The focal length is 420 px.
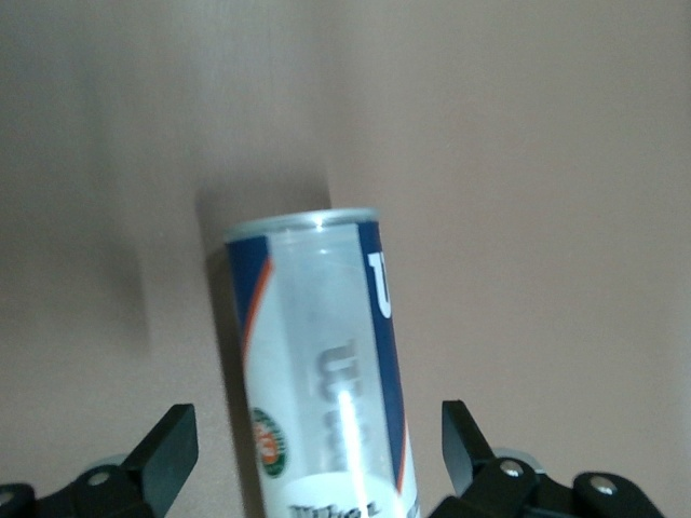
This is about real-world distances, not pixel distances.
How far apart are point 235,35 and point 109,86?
0.073m

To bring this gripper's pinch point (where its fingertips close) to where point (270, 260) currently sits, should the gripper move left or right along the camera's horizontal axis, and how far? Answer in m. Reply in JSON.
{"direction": "left", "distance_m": 0.021}

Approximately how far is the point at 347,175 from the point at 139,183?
114mm

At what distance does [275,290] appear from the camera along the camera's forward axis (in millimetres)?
174

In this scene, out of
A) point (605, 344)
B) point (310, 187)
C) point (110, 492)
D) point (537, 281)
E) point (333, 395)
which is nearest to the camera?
point (110, 492)

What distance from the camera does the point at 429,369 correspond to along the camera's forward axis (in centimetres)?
27.2

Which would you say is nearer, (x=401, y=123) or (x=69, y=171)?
(x=69, y=171)

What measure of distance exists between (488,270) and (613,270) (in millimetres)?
131

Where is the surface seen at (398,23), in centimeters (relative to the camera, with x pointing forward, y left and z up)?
(27.3, -3.3, 15.6)

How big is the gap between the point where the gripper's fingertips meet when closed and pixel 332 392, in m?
0.011

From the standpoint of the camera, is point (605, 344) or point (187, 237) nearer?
point (187, 237)

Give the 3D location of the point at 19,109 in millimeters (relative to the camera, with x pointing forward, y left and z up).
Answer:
(192, 152, 70)

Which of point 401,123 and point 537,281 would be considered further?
point 537,281

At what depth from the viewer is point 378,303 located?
0.615ft

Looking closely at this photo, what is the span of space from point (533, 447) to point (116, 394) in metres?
0.282

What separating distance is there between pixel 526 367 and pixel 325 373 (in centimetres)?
19.4

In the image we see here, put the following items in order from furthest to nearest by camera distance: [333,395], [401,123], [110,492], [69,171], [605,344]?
1. [605,344]
2. [401,123]
3. [69,171]
4. [333,395]
5. [110,492]

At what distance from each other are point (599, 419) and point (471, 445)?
0.282m

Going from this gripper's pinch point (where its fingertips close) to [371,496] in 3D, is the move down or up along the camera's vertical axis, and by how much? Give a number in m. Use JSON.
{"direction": "down", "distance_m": 0.041}

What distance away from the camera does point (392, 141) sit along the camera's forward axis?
0.877ft

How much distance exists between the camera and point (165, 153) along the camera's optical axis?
0.706ft

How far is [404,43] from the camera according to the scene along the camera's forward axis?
10.78 inches

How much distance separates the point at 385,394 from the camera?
0.185 meters

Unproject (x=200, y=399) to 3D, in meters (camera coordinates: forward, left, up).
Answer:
(0.217, 0.077, -0.073)

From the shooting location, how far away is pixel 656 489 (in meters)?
0.366

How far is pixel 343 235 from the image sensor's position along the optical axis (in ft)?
0.584

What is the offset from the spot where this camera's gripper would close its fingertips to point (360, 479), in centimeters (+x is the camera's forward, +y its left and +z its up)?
(1.1, -1.6, -3.2)
